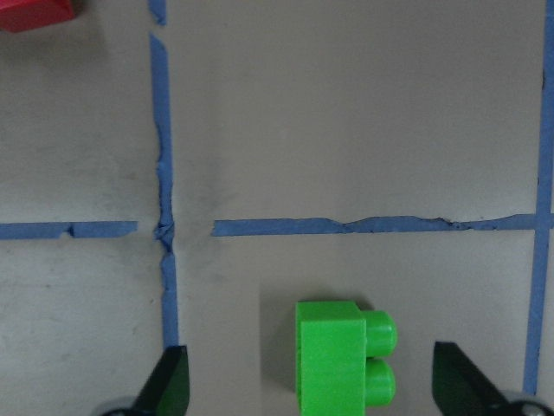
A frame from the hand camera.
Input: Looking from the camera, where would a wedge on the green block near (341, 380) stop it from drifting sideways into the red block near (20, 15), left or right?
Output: left
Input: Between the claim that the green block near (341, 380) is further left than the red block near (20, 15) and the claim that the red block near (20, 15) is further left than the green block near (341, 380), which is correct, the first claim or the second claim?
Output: the second claim
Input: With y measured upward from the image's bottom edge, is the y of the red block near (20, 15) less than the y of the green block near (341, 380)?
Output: no
